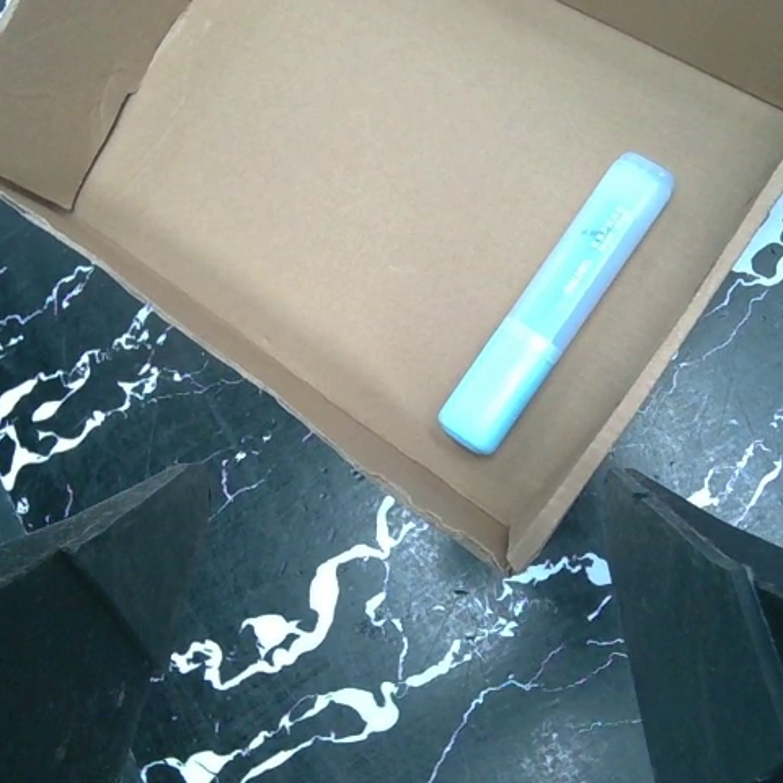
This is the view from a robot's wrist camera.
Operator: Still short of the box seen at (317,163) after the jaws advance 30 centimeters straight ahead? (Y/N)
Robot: N
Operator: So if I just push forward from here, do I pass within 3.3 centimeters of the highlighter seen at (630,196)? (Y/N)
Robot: N
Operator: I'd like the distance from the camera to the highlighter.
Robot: approx. 24.4 centimeters
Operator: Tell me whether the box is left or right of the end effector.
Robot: left
